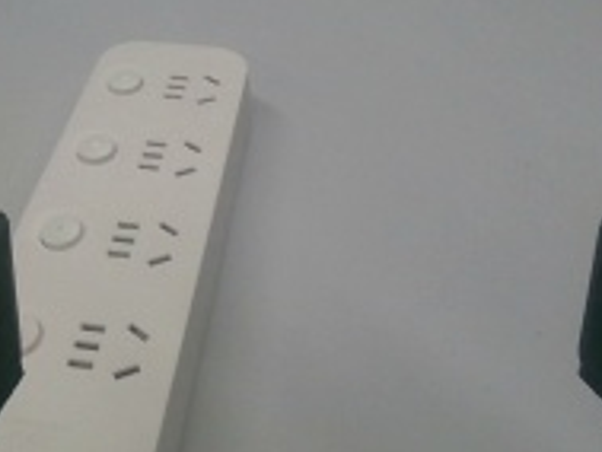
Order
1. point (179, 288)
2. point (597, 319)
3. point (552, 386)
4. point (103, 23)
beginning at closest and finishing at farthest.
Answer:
point (597, 319) < point (179, 288) < point (552, 386) < point (103, 23)

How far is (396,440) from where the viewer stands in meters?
0.230

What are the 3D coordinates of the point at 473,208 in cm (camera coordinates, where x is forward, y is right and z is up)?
(30.1, 7.1, 0.8)

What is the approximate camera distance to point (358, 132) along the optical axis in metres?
0.328

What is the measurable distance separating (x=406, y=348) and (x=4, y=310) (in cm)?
18.6

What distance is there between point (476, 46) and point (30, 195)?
0.243 metres

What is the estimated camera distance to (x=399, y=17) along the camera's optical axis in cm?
39.3

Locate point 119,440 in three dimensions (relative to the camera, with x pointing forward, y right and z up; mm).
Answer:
(188, -50, -59)

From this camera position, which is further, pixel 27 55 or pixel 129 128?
pixel 27 55

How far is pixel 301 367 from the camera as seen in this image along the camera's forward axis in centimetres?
24.5

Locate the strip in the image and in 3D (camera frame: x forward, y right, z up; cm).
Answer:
(135, 253), at (23.1, -5.7, -0.9)

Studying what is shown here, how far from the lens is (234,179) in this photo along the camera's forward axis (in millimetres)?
288

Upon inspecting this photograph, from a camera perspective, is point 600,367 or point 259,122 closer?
point 600,367

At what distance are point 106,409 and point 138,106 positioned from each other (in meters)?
0.134

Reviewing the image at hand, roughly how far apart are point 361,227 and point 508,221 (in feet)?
0.201

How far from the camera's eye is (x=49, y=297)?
21.7cm

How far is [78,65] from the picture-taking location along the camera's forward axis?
1.144 feet

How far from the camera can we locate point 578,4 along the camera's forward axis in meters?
0.412
